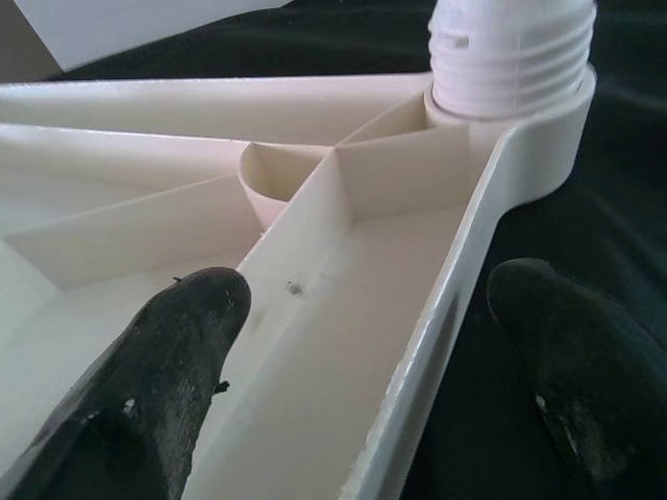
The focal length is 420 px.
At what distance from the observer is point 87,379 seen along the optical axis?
58 mm

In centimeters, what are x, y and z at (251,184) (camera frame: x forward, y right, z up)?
(16.8, -3.2, 2.3)

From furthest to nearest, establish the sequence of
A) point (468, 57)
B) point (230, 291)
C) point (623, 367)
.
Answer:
point (468, 57)
point (230, 291)
point (623, 367)

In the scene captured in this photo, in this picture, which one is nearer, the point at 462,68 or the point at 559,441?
the point at 559,441

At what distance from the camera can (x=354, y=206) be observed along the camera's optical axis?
174mm

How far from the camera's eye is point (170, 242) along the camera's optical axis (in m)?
0.186

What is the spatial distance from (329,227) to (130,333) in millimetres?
103

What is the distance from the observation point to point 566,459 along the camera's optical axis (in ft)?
0.238

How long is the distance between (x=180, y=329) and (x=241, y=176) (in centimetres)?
10.2

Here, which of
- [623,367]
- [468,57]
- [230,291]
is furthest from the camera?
[468,57]

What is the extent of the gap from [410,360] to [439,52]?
112 mm

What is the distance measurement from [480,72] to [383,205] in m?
0.062

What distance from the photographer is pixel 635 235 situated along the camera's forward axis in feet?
0.443

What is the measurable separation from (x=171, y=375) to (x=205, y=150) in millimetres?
149

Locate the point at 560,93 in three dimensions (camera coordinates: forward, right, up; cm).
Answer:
(13.5, 7.3, 4.8)

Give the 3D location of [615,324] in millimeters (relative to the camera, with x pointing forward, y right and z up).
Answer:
(67, 45, -13)

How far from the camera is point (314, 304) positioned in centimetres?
15.2

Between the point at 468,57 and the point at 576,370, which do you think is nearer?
the point at 576,370

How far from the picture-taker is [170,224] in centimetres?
18.3

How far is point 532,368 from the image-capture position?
8.3cm

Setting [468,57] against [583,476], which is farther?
[468,57]

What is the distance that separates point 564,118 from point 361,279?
0.283ft

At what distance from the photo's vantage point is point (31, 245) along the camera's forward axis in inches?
7.84
